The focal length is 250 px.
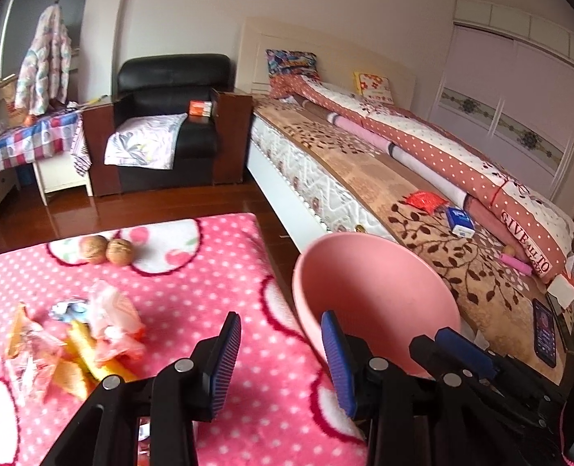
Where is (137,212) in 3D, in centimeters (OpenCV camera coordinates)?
(-75.5, -11.6, 112.2)

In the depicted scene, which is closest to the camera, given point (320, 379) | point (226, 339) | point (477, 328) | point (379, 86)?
point (226, 339)

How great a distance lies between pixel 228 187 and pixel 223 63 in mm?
961

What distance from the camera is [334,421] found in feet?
0.548

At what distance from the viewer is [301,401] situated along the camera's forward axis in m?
0.183

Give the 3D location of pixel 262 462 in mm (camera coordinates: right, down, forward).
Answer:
(-19, 178, 136)

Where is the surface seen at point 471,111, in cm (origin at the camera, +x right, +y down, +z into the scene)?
(200.4, -139.4, 198.2)

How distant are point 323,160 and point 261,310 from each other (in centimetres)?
57.9

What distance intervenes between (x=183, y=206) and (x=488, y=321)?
4.250 ft

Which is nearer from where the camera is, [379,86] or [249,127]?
[249,127]

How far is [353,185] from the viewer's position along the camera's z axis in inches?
24.35

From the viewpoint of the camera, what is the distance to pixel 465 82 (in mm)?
1930

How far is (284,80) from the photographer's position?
143.4 centimetres

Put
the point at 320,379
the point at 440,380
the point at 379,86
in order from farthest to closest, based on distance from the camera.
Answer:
1. the point at 379,86
2. the point at 320,379
3. the point at 440,380

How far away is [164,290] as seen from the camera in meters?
0.256

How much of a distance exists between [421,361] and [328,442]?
10.6 cm

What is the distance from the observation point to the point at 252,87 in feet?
5.351

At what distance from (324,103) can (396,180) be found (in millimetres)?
723

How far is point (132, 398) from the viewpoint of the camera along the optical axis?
57 millimetres

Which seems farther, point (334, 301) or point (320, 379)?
point (334, 301)

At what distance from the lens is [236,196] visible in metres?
1.372

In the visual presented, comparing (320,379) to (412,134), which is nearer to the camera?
(320,379)

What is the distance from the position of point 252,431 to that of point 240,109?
4.374 feet
